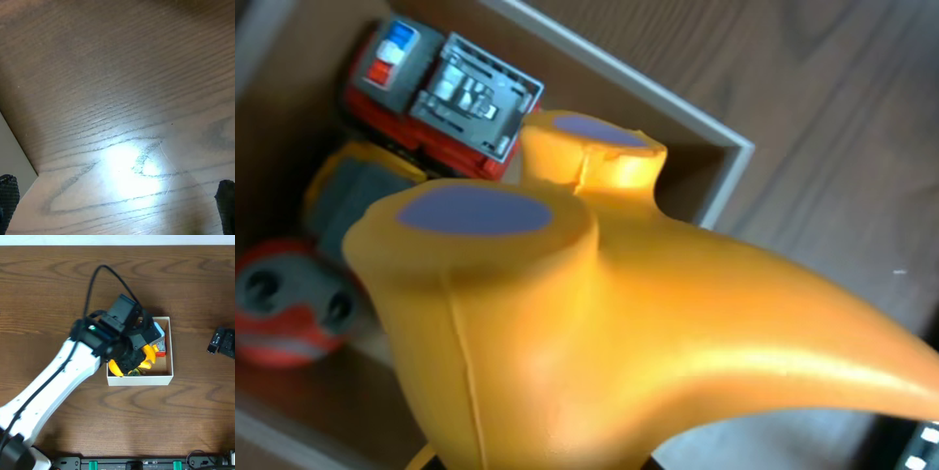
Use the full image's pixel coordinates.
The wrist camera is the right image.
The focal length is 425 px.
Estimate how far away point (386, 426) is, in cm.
19.5
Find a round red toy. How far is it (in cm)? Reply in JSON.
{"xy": [277, 311], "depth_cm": 17.3}
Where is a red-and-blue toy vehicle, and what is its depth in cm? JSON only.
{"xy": [439, 97], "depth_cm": 17.6}
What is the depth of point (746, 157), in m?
0.17
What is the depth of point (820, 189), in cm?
27.2
